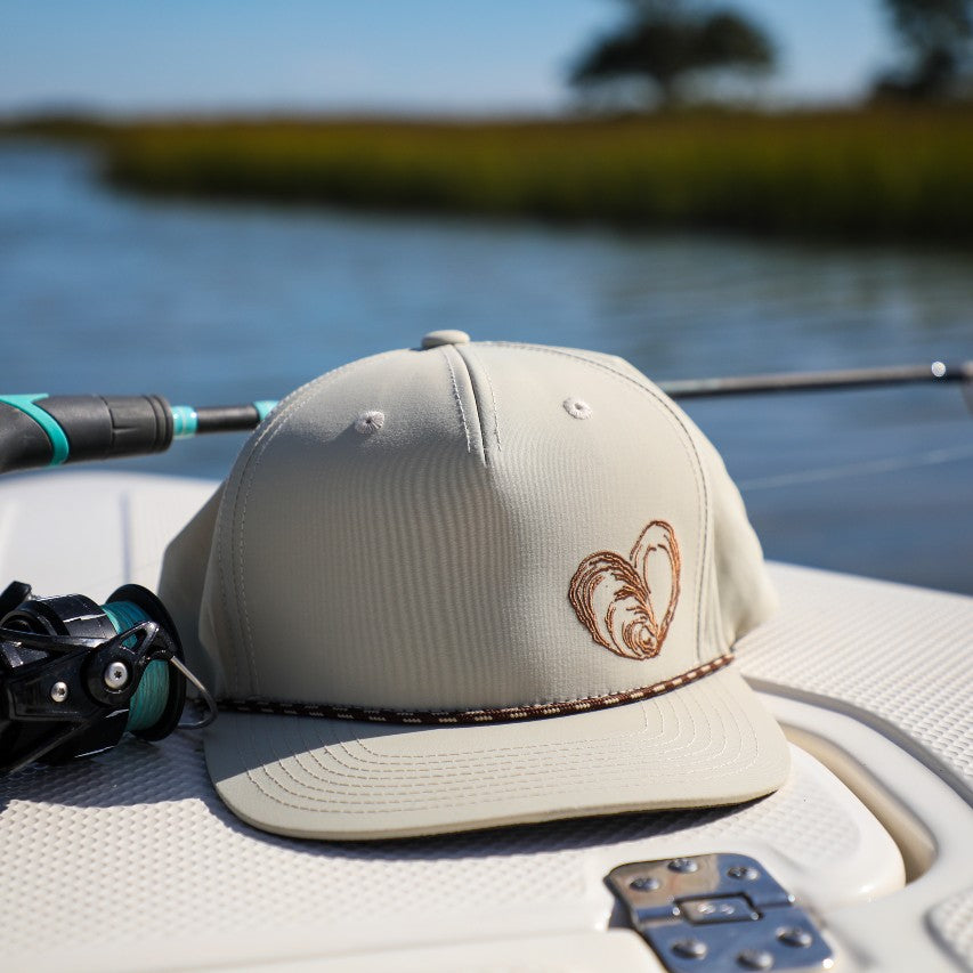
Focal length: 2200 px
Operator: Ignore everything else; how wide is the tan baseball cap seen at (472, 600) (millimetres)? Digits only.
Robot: 186
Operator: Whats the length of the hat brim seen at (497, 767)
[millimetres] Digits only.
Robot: 169
